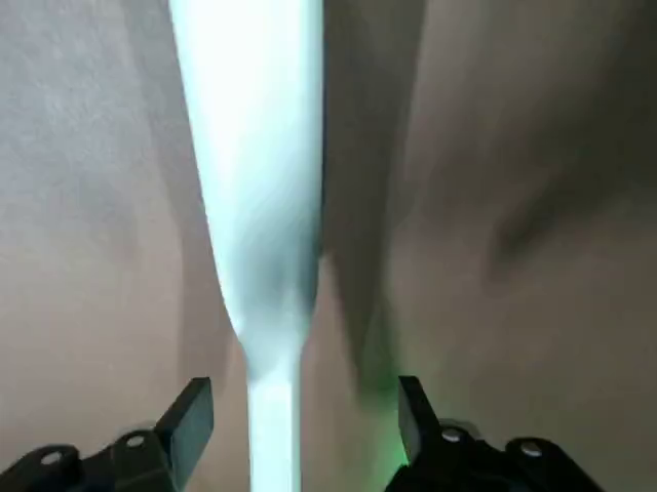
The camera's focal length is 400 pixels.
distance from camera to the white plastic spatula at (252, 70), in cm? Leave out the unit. 11.5
